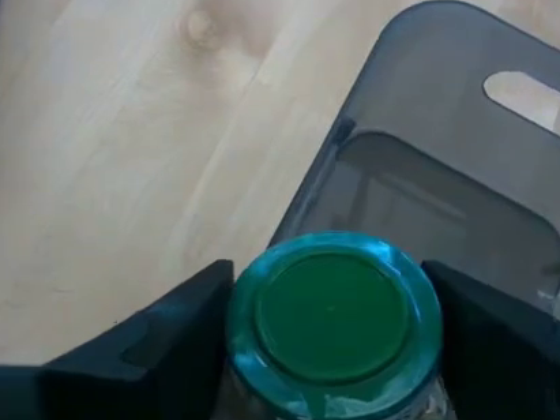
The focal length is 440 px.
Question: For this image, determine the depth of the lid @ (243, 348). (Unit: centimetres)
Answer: 8.2 centimetres.

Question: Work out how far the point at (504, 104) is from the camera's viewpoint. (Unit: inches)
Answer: 8.7 inches.

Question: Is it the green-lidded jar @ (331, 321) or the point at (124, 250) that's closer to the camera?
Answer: The green-lidded jar @ (331, 321).

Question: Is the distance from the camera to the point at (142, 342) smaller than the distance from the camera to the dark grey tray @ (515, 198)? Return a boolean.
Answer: True

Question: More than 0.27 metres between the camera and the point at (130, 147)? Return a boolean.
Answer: False

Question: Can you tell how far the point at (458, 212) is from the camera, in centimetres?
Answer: 20.9 centimetres.

